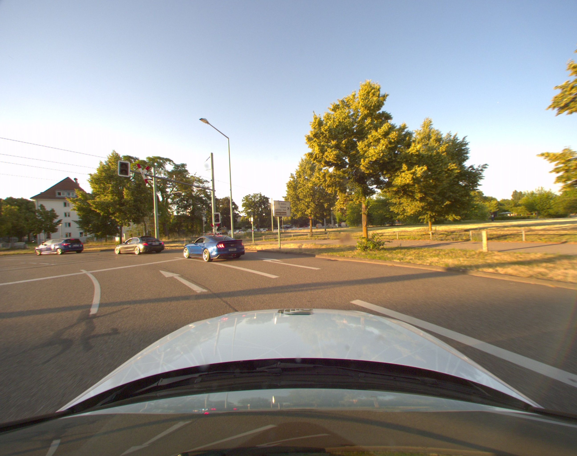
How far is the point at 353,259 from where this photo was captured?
9778mm

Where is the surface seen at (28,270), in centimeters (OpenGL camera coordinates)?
(-1294, -210, -1056)

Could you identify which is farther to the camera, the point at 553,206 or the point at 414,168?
the point at 553,206

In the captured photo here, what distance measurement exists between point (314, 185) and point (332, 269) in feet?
23.4

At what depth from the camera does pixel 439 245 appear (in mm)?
12487

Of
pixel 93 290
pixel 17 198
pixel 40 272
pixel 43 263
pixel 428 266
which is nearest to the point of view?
pixel 93 290

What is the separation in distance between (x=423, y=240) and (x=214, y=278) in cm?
1441

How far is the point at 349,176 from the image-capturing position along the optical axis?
43.0ft

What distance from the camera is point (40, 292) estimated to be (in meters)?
5.99

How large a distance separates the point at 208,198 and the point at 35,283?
39.8m

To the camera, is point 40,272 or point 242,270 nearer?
point 242,270

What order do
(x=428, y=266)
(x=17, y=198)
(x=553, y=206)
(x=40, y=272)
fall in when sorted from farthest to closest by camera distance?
(x=17, y=198) > (x=553, y=206) > (x=40, y=272) > (x=428, y=266)

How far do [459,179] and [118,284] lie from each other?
64.3 feet

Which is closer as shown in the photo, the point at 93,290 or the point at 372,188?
the point at 93,290

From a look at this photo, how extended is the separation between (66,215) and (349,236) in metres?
75.1

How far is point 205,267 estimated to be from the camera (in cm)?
900

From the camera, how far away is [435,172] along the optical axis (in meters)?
10.7

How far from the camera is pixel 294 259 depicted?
34.9ft

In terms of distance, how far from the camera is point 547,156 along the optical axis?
6.45 meters

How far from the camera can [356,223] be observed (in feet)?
183

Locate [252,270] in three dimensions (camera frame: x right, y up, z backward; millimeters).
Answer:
(-1512, -1620, -8098)

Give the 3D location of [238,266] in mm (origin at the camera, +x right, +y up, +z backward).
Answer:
(-2272, -1648, -9022)

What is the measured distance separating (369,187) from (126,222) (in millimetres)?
27841
